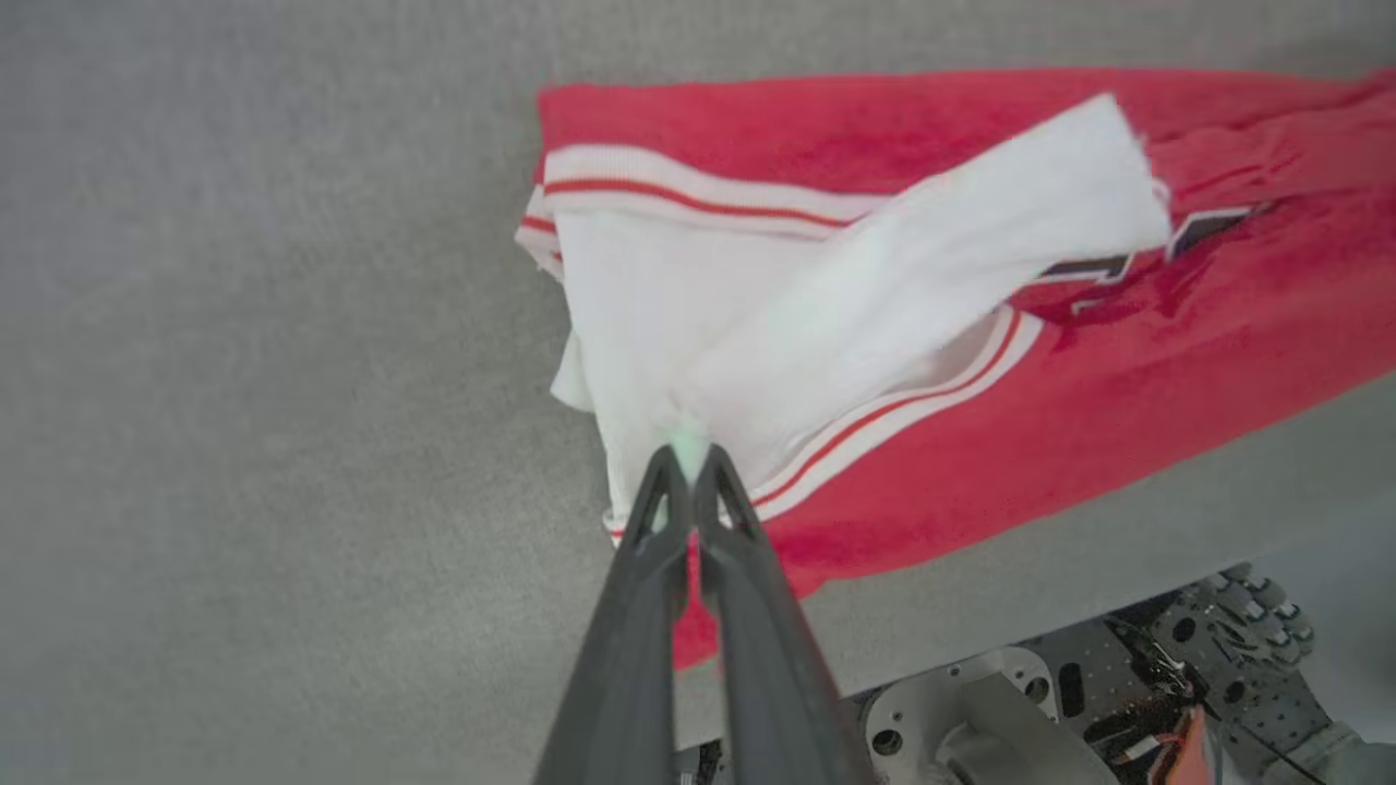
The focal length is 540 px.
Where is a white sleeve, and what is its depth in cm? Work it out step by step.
Position in the image: (871, 315)
Endpoints: (871, 212), (946, 344)
Apparent span = sqrt((946 - 871)^2 + (344 - 212)^2) = 152 px
Physical span: about 5.3 cm
Depth = focal length * physical span / apparent span = 540 * 5.3 / 152 = 18.8 cm
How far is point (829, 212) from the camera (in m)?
0.173
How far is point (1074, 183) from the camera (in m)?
0.176
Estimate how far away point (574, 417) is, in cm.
19.9
